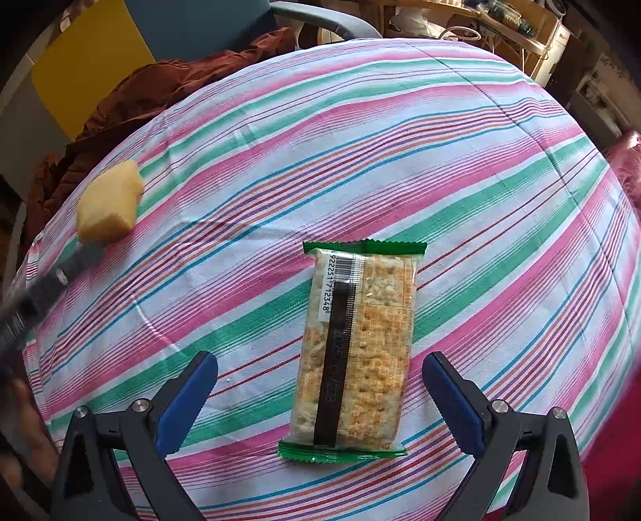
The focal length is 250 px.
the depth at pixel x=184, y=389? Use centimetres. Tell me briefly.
Pixel x=184, y=389 has a depth from the camera of 7 centimetres.

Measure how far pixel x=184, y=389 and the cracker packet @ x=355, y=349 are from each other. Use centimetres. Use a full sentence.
The distance of pixel x=184, y=389 from the cracker packet @ x=355, y=349 is about 7 centimetres.

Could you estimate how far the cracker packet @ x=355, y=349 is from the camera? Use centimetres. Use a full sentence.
Judging by eye, the cracker packet @ x=355, y=349 is 11 centimetres from the camera.

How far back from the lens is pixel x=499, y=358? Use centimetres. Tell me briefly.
Pixel x=499, y=358 has a depth from the camera of 12 centimetres.

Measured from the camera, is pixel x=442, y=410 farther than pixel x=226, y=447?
no

